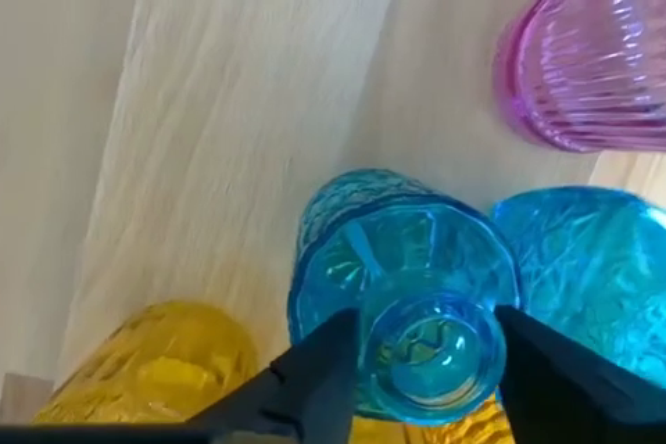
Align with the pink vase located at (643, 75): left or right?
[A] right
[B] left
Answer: [A] right
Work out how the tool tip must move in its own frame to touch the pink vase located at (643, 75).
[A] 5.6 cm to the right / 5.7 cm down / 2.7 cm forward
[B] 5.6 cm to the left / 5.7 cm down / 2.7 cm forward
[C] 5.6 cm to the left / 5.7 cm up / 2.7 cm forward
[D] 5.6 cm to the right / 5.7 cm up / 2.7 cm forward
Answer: [D] 5.6 cm to the right / 5.7 cm up / 2.7 cm forward
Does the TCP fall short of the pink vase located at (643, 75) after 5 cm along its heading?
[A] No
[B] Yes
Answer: [A] No
